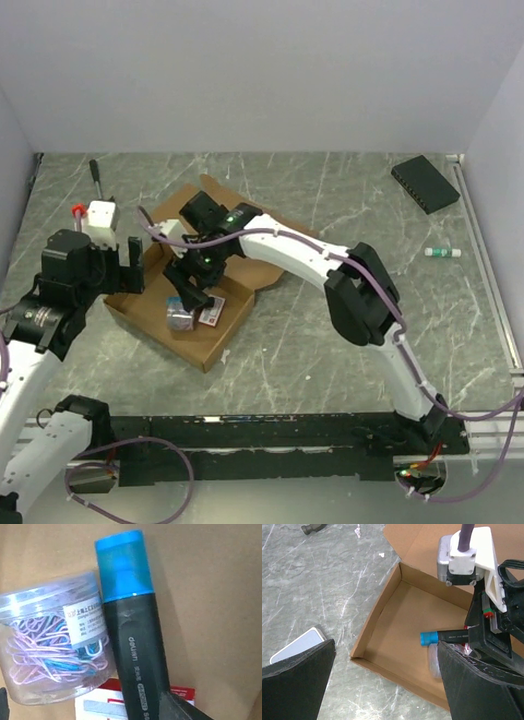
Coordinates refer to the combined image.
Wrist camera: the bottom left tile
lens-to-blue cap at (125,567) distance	17.2 cm
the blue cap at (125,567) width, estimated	2.4 cm
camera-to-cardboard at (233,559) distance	17.2 cm
